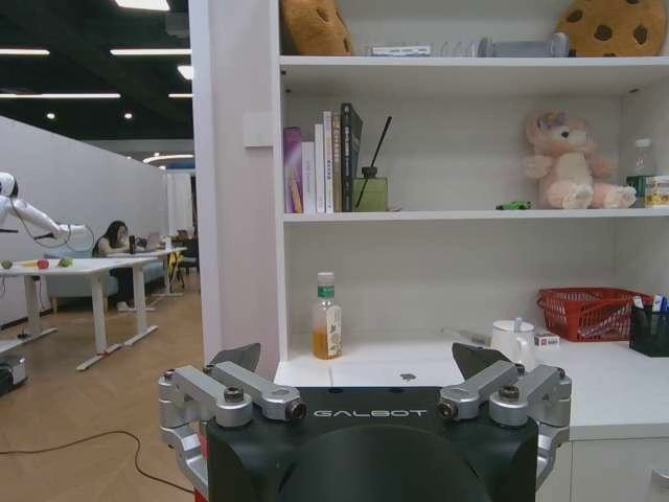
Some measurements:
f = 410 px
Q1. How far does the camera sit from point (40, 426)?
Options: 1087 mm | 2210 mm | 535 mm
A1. 2210 mm

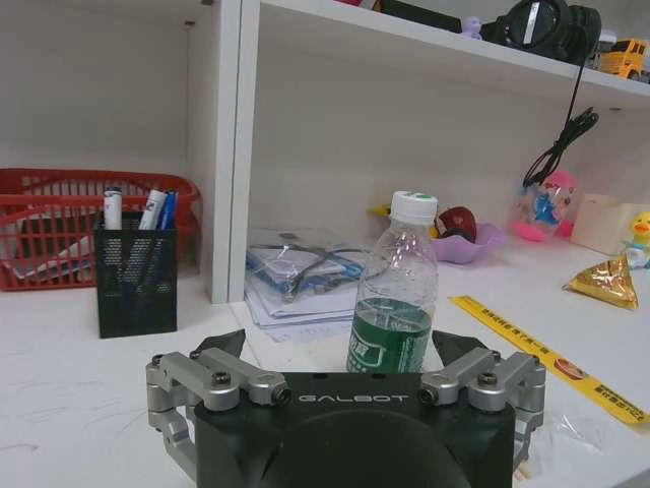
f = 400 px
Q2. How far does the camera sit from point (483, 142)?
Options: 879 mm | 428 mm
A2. 879 mm

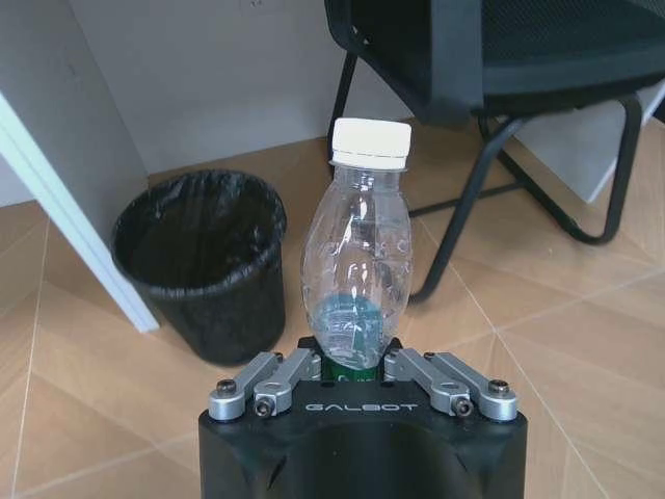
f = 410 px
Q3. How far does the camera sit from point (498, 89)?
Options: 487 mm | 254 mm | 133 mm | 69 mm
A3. 487 mm

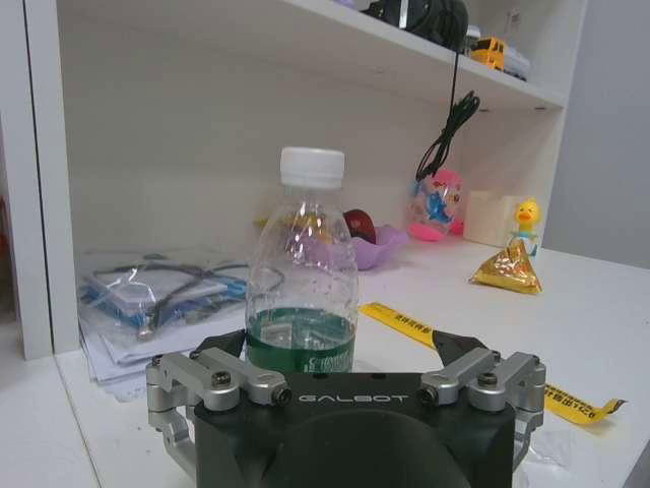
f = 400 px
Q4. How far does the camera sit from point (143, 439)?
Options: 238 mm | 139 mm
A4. 238 mm

